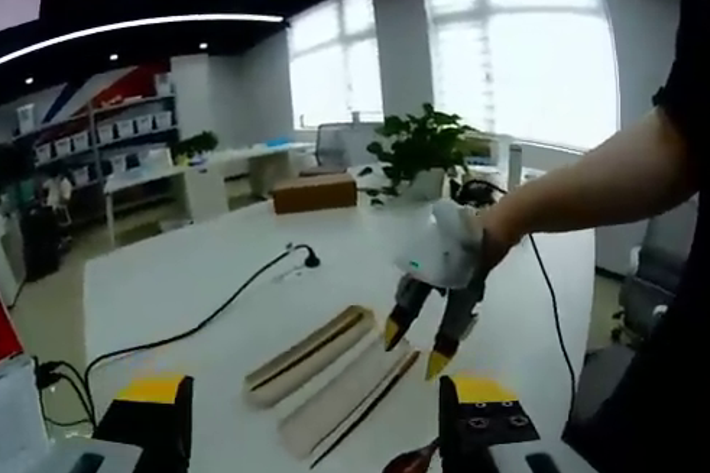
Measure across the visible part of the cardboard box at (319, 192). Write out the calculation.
True size ≈ 30.1 cm
Edge pixels: (272, 197), (355, 189)
Apparent size = √((355 - 272)² + (197 - 189)²) = 83 px
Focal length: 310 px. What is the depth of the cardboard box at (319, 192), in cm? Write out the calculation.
Distance from the camera = focal length × true size / apparent size = 310 × 30.1 / 83 = 112.4 cm
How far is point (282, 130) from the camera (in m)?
4.589
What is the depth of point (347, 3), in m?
2.885
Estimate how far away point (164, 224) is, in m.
3.062
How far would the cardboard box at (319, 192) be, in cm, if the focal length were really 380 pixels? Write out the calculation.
Distance from the camera = focal length × true size / apparent size = 380 × 30.1 / 83 = 137.8 cm
